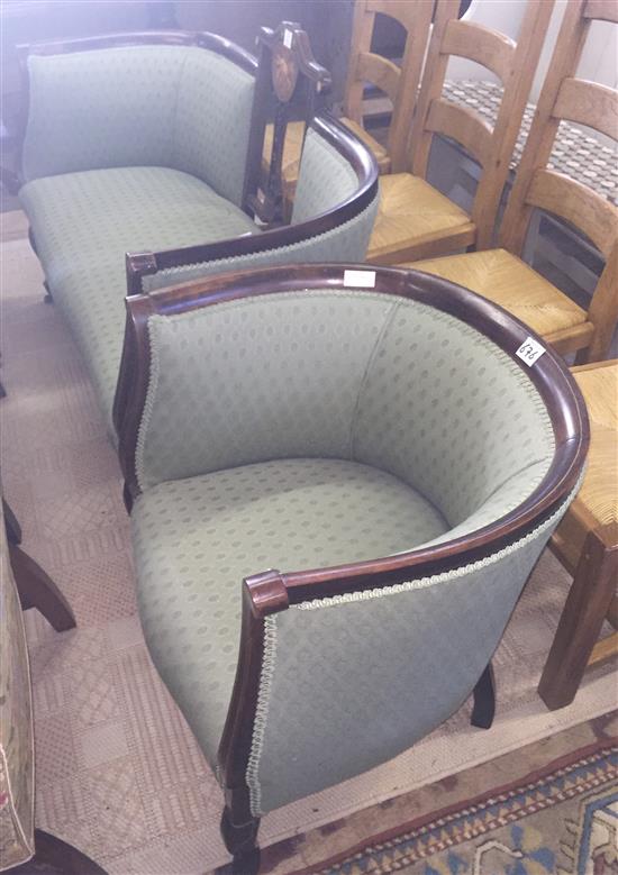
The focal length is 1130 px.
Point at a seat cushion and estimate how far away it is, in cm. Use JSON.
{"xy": [246, 544], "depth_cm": 165.2}
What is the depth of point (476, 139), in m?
2.343
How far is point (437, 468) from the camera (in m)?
1.648
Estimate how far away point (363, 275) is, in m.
1.675
